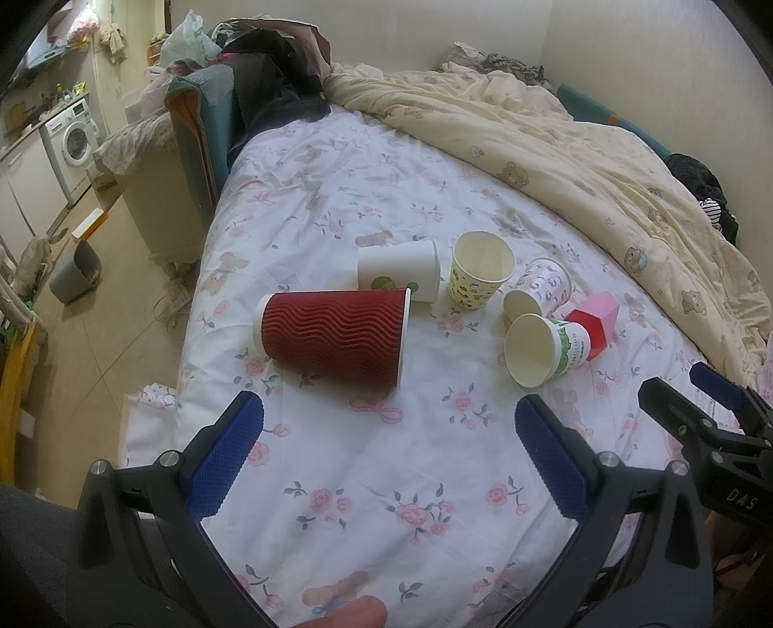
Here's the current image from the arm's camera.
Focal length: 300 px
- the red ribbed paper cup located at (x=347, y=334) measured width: 0.068 metres.
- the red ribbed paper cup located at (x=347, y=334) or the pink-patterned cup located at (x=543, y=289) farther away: The pink-patterned cup.
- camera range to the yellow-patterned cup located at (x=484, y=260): 0.297 metres.
